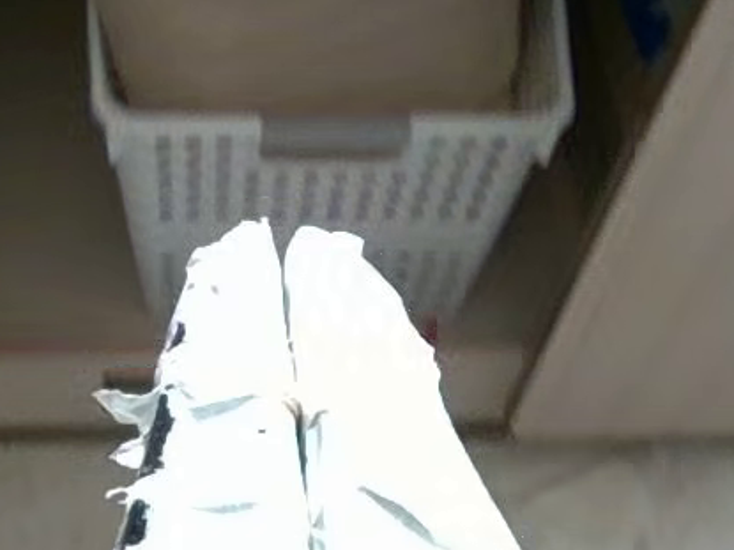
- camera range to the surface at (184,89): 24.3in
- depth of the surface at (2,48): 35.6in
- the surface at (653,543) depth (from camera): 31.7in
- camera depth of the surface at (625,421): 30.5in
